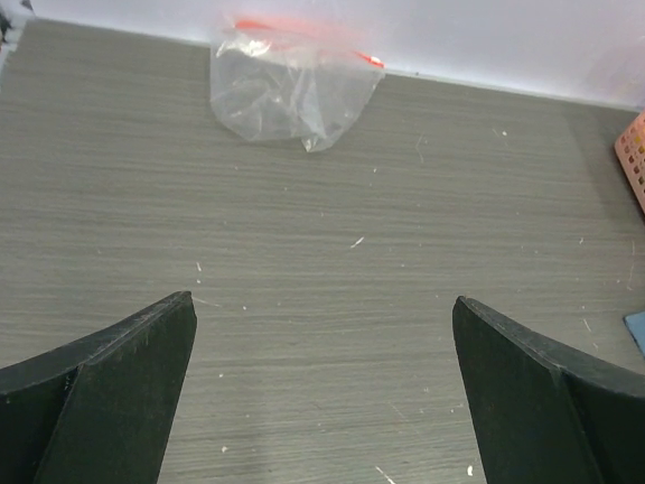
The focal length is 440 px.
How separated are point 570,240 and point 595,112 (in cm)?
33.8

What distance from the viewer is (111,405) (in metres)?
0.092

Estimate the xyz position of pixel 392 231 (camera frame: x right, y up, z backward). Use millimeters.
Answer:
(88, 13, -551)

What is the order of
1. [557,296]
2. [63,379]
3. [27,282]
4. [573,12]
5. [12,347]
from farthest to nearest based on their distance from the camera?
[573,12], [557,296], [27,282], [12,347], [63,379]

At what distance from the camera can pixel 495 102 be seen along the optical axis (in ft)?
2.440

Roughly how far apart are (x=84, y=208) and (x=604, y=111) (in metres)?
0.878

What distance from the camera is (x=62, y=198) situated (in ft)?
1.549

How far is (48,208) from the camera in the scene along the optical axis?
463mm

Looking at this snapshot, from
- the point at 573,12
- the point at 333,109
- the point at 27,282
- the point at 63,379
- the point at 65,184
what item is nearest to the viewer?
the point at 63,379

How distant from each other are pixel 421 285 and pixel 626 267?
332mm

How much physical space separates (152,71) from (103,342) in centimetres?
58.9

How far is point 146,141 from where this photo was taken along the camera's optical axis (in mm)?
536

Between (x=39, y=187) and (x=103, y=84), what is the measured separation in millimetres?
173

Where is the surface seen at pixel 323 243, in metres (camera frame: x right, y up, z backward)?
(0.001, -0.002, -0.518)

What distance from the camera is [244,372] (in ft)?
1.381

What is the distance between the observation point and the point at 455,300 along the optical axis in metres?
0.518

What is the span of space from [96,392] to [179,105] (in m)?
0.552

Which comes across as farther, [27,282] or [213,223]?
[213,223]

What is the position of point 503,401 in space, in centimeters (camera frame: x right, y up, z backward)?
(4.4, -3.9, -10.5)

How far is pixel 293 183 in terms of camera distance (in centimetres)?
55.4

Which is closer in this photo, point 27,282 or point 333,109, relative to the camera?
point 27,282

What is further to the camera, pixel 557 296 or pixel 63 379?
pixel 557 296

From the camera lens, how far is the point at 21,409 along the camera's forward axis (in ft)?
0.214
